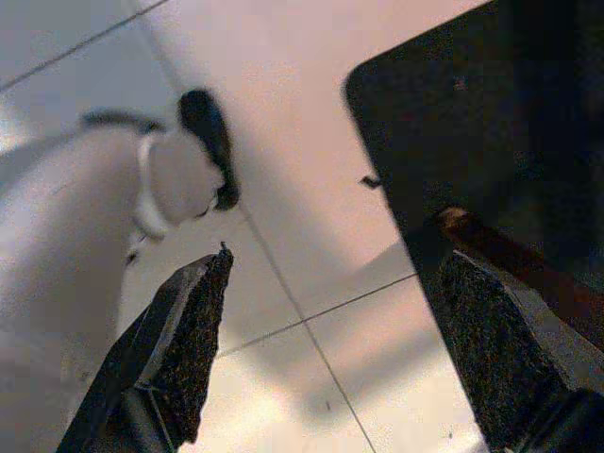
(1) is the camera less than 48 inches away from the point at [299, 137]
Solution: Yes
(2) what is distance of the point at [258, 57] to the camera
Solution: Close to 22.8 inches.
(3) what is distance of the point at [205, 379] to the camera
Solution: I'd estimate 3.6 inches.
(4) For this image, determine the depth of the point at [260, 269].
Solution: It's 26.7 inches away.
